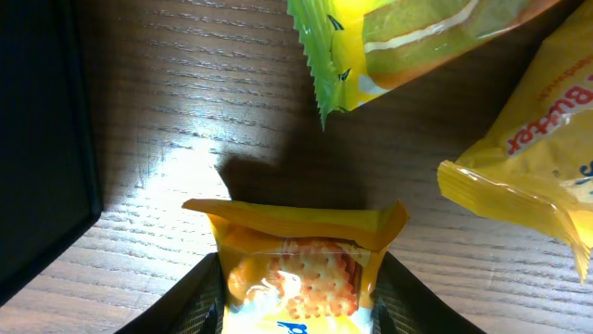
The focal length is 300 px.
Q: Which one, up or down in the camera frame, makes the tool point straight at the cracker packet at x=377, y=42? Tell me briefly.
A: That's a move up.
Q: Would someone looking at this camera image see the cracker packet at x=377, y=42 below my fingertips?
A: No.
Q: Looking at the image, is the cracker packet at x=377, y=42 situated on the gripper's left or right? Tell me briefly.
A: Confirmed: right.
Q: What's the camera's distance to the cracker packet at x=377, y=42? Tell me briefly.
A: It's 6 cm away.
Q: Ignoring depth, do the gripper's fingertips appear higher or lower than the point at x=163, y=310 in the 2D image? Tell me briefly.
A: In the 2D image, the gripper's fingertips appear higher than the point at x=163, y=310.
